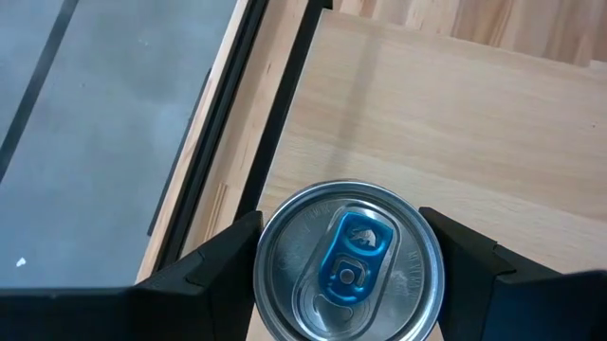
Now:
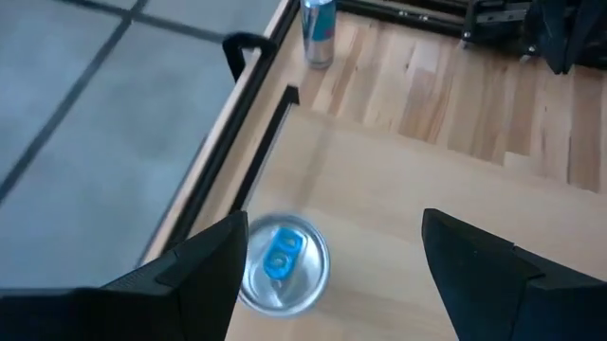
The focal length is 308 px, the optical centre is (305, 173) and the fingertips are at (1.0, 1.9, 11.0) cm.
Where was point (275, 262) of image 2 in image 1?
[340, 278]
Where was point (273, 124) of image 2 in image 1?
[302, 37]
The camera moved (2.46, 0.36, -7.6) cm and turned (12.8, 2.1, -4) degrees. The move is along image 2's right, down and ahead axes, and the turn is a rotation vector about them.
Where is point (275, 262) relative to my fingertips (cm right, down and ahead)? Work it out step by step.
In image 1: (340, 278)
Lens distortion: small
With the camera's turn undone = (340, 278) rotated by (-12.8, -2.1, 4) degrees = (321, 364)
Disparity in y = 364 - 262 = 102 px
Pixels from centre = 364 - 173 = 191 px
Depth = (focal length · move down - pixels from centre · move ahead) / disparity = (308 · 0.36 - 191 · (-7.6)) / 102 = (110.88 - (-1451.6)) / 102 = 1562.48 / 102 = 15.3 cm
Right of the camera = (x - centre x) · depth / focal length = (275 - 305) · 15.3 / 308 = -1.5 cm
Down from the camera = (y - centre y) · depth / focal length = (262 - 173) · 15.3 / 308 = 4.4 cm
From the fingertips = (right, down, depth) - fingertips = (-1.5, 4.4, 15.3) - (1.0, 1.9, 11.0) = (-2.5, 2.5, 4.3) cm
Between the fingers? no
